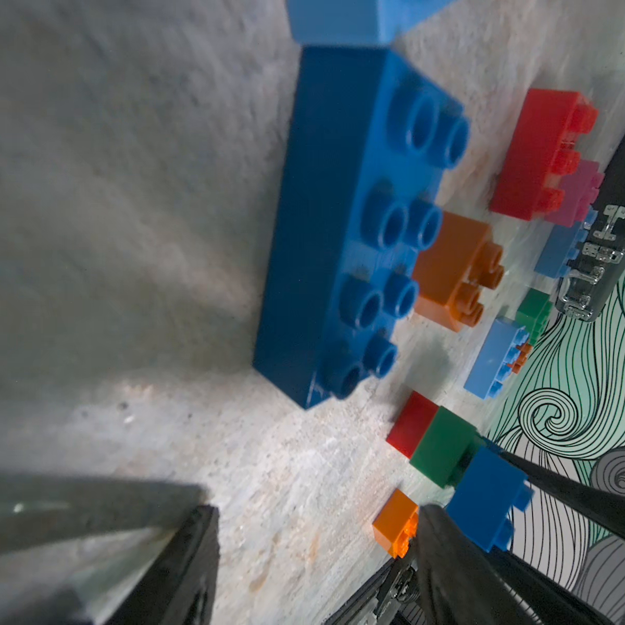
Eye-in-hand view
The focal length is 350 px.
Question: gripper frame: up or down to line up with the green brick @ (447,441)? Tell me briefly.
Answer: The gripper should go down.

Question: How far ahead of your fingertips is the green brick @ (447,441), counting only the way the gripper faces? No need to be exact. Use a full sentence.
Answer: Along where the gripper points, the separation between its tips and the green brick @ (447,441) is 7 cm.

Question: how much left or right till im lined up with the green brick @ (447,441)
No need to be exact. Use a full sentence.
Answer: The left-right offset of the green brick @ (447,441) with respect to the end effector is 6 cm to the right.

